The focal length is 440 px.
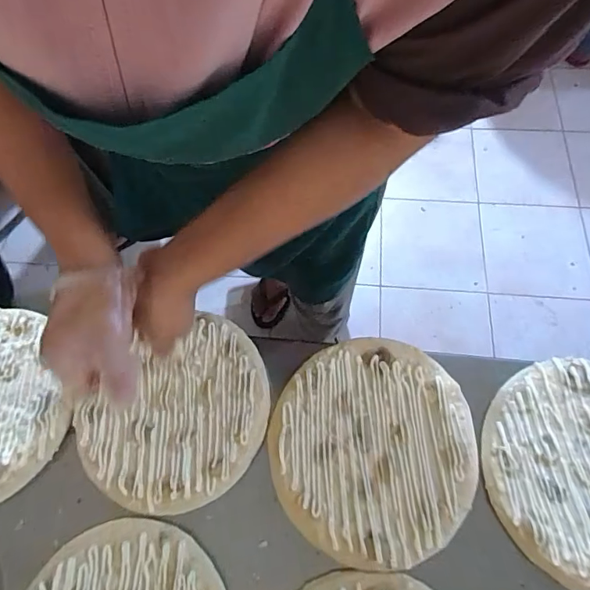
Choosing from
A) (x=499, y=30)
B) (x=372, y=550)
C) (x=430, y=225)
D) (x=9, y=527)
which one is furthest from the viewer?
(x=430, y=225)

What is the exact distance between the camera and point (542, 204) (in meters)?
1.362

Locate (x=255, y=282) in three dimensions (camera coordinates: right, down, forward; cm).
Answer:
(-10.9, -4.7, 127.7)

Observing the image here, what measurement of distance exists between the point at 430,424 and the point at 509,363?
139mm

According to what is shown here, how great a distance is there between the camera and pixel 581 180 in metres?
1.370

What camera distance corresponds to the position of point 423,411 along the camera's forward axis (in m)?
0.479

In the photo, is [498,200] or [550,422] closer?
[550,422]

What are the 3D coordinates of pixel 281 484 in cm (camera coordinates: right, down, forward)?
(-1.2, 18.0, 46.8)

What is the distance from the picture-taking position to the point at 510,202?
1.362m

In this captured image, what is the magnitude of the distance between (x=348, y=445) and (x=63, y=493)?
29.9 cm

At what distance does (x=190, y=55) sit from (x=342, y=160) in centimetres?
19.6

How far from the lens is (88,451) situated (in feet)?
1.612

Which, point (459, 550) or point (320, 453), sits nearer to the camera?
point (320, 453)

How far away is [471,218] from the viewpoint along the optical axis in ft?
4.428

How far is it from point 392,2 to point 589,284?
4.435 feet

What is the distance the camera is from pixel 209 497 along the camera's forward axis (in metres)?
0.469

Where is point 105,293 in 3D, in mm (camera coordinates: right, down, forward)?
(-144, -5, 347)

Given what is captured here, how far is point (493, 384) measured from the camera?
539mm

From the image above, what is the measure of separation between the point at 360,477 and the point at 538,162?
4.564 feet

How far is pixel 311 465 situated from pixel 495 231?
1109 mm

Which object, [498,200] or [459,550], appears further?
[498,200]

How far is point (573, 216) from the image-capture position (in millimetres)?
1335

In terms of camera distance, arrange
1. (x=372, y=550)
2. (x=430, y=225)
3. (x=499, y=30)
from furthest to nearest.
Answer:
(x=430, y=225), (x=372, y=550), (x=499, y=30)
